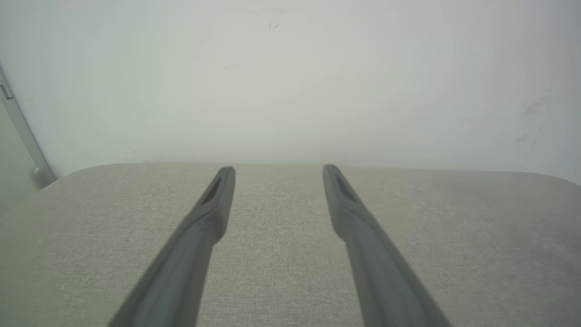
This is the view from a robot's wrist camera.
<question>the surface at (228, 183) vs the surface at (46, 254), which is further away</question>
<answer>the surface at (46, 254)</answer>
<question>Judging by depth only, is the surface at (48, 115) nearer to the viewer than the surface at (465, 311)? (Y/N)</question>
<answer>N</answer>
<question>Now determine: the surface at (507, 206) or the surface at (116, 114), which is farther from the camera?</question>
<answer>the surface at (116, 114)</answer>
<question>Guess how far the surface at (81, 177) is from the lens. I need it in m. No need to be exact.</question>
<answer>0.39 m</answer>
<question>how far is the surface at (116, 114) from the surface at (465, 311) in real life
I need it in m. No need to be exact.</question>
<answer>0.76 m</answer>
